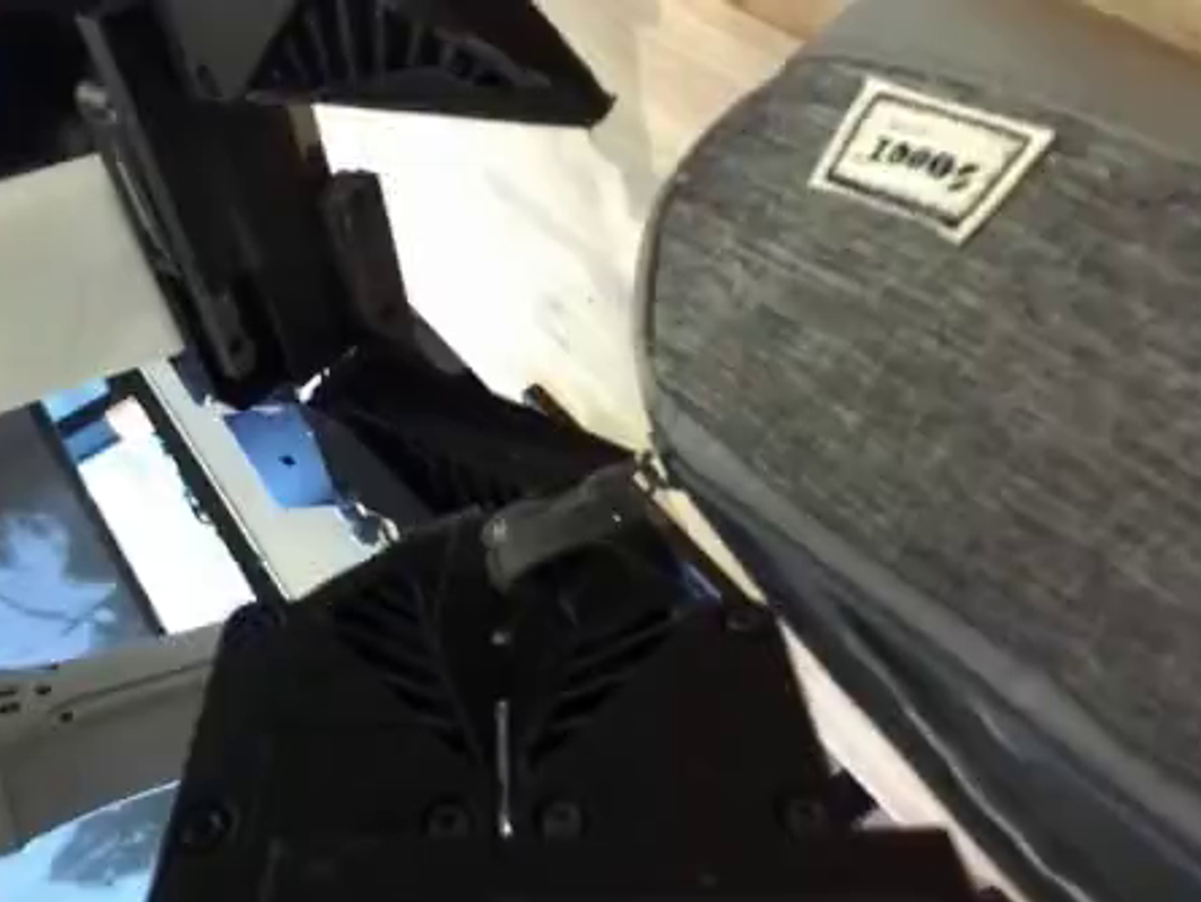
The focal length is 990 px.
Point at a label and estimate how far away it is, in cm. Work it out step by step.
Position in the image: (929, 157)
Opposite edges: (908, 218), (953, 105)
Size in the image = √((953 − 908)² + (218 − 105)²) = 122 px
True size ≈ 2.0 cm
Depth = focal length × true size ÷ size in the image = 990 × 2.0 ÷ 122 = 16.2 cm
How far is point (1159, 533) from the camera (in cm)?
12.1
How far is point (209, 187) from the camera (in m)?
0.241
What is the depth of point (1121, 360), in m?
0.131
